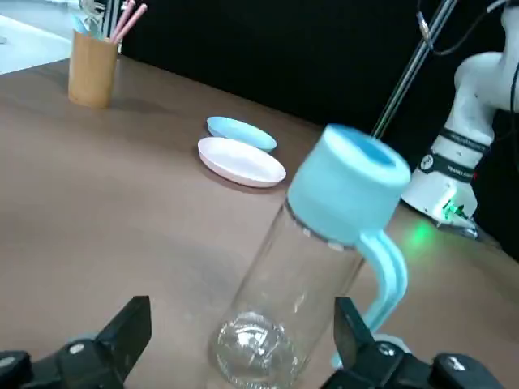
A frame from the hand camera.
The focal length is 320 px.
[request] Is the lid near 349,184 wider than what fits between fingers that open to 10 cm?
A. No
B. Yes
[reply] A
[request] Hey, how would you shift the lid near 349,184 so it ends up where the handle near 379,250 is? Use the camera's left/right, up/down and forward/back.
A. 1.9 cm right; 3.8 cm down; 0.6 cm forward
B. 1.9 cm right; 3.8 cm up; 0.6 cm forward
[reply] A
